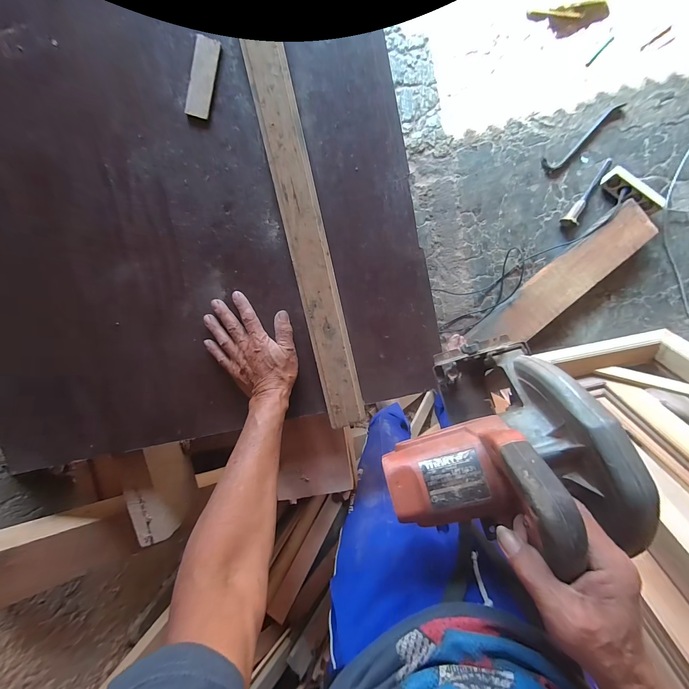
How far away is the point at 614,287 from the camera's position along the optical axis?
1.04m

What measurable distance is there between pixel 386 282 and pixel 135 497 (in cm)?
60.4

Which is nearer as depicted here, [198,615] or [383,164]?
[198,615]

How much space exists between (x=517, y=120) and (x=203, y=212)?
1144 millimetres

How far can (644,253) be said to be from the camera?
1.01 m

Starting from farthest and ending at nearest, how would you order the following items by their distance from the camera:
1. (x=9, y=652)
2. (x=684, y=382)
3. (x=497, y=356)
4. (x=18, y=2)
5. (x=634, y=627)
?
(x=684, y=382)
(x=9, y=652)
(x=18, y=2)
(x=497, y=356)
(x=634, y=627)

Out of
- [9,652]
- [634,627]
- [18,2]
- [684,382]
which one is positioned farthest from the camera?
[684,382]

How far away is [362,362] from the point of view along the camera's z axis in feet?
1.51

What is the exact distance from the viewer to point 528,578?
0.23 m

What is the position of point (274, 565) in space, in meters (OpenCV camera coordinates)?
(-0.218, 0.688, 0.907)

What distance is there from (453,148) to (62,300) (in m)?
1.19

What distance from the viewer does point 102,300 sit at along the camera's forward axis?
1.510 ft

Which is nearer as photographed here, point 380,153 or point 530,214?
point 380,153

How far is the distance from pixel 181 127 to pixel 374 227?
0.32m

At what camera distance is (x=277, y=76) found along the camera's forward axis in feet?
1.31

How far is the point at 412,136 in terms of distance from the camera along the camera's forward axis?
104.8cm

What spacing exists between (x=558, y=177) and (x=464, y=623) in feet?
4.23

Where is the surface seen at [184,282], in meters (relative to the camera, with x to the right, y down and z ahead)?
(-0.252, -0.097, 0.460)

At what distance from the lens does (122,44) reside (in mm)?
416

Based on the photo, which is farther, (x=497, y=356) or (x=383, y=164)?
(x=383, y=164)

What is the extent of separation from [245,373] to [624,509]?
0.44 meters

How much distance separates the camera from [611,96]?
37.91 inches

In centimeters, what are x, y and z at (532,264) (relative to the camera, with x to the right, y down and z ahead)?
(68.7, -29.1, 106.4)
